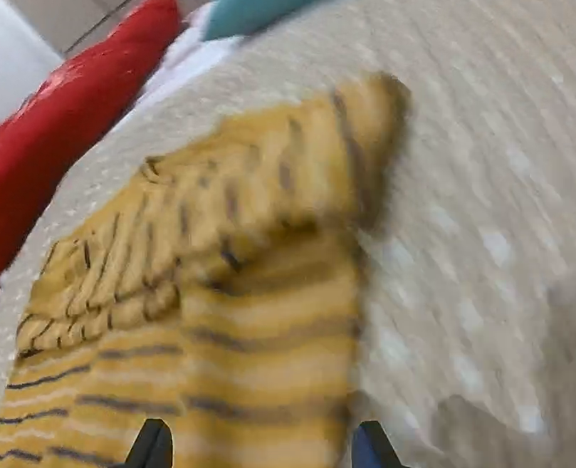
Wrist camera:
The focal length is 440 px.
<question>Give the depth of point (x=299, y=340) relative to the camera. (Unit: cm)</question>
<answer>about 21.1 cm</answer>
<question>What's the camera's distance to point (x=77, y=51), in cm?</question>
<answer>about 214.0 cm</answer>
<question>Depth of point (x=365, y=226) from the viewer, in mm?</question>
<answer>about 246 mm</answer>
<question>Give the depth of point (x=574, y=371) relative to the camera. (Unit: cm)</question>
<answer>about 13.4 cm</answer>
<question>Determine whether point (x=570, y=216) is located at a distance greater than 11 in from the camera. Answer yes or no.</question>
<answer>no</answer>
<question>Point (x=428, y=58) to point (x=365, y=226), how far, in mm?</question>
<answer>about 207 mm</answer>
